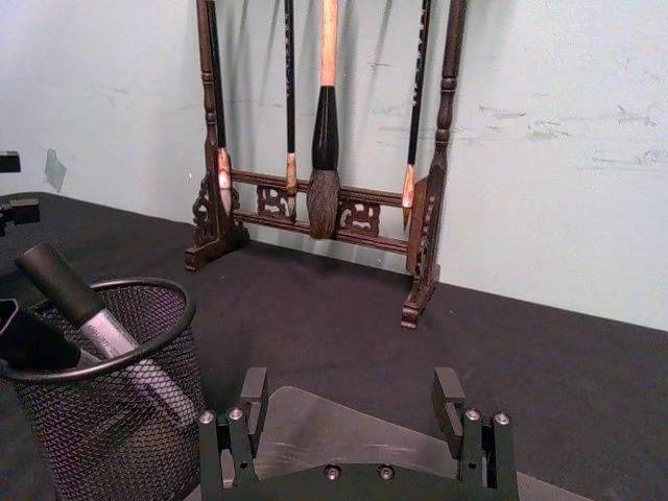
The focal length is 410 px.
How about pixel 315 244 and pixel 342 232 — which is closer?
pixel 342 232

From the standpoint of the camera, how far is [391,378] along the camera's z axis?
303 mm

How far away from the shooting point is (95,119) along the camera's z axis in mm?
626

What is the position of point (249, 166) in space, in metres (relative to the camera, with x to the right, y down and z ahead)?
(-0.103, -0.106, 0.518)

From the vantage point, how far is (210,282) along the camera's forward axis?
1.435 feet

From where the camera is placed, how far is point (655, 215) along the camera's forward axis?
33.9 cm

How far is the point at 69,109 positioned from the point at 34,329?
0.628 meters

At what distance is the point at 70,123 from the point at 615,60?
0.729m

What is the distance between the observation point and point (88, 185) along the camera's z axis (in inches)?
27.21

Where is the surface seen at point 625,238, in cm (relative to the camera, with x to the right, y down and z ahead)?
(25.6, -1.1, 35.4)

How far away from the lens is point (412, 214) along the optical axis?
372mm

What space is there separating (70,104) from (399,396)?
668mm

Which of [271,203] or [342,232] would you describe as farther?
[271,203]

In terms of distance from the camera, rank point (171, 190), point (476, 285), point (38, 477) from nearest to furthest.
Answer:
point (38, 477), point (476, 285), point (171, 190)

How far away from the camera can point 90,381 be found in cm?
16.6

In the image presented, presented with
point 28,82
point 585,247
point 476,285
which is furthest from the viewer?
point 28,82

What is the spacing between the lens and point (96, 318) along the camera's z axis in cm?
21.6

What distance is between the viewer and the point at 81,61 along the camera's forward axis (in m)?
0.595

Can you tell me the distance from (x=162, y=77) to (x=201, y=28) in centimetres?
17.1

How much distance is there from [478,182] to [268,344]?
0.813 ft

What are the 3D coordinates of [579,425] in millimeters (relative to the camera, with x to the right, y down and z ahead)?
(161, 113, 264)

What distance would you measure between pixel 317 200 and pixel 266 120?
161 mm

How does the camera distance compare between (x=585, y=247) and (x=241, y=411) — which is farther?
(x=585, y=247)
